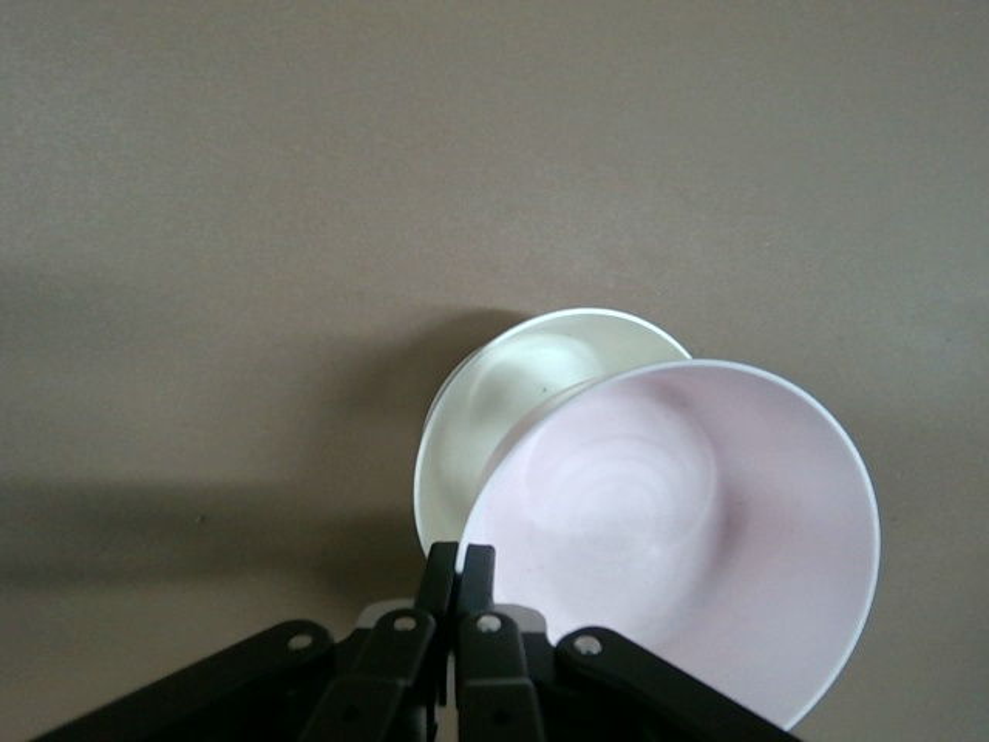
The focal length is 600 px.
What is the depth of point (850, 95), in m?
0.269
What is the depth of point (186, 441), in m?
0.208
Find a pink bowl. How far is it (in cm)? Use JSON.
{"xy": [682, 524], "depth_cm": 19.3}
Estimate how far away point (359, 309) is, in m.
0.219
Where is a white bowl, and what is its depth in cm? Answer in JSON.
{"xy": [492, 416], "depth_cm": 23.5}
